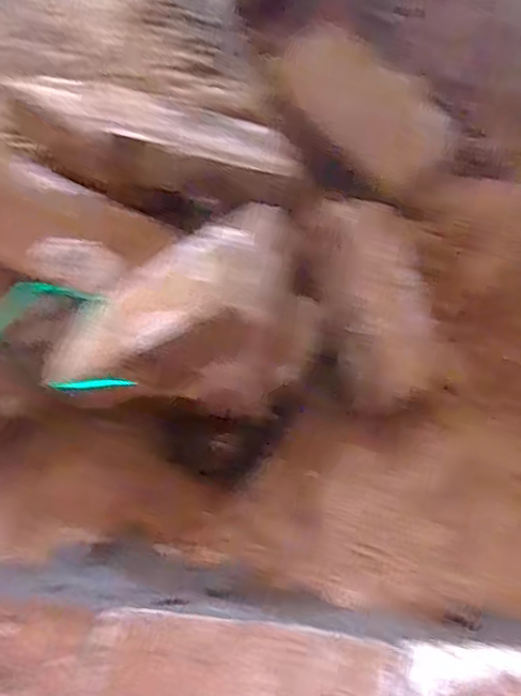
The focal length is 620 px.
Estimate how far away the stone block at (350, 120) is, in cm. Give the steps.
Endpoints: (291, 35), (436, 172)
Actual span ≈ 26.1 cm
Apparent span = √((436 - 291)² + (172 - 35)²) = 199 px
Distance from the camera = focal length × actual span / apparent span = 620 × 26.1 / 199 = 81.3 cm
